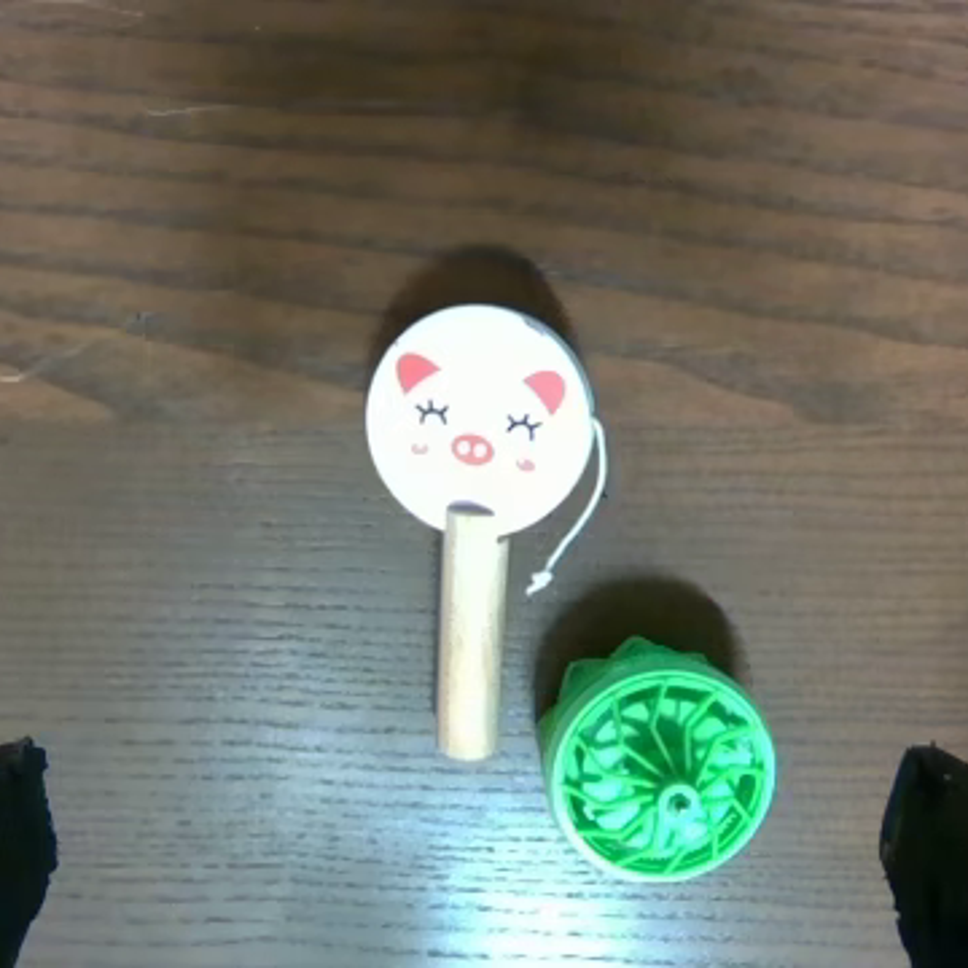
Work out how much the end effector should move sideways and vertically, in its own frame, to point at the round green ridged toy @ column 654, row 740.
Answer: Right by 4.4cm; down by 6.1cm.
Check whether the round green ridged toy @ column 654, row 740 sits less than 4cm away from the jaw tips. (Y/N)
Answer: N
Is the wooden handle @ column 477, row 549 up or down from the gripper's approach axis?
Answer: Down.
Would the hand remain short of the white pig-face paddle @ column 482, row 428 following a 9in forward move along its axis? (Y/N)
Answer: N
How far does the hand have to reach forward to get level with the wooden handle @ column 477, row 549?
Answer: About 9.5cm.
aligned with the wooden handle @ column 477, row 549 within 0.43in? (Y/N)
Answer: N
